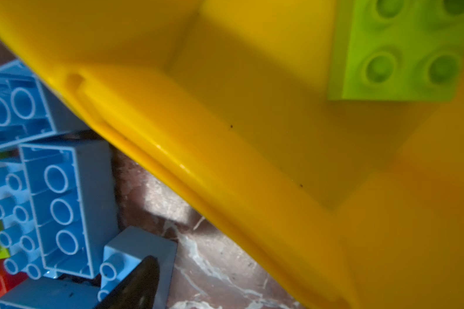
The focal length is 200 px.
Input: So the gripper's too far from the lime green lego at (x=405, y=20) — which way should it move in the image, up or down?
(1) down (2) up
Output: (2) up
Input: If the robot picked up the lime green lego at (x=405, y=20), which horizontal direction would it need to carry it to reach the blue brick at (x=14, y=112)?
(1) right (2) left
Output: (2) left
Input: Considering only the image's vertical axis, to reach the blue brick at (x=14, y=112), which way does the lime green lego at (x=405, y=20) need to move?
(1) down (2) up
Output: (1) down
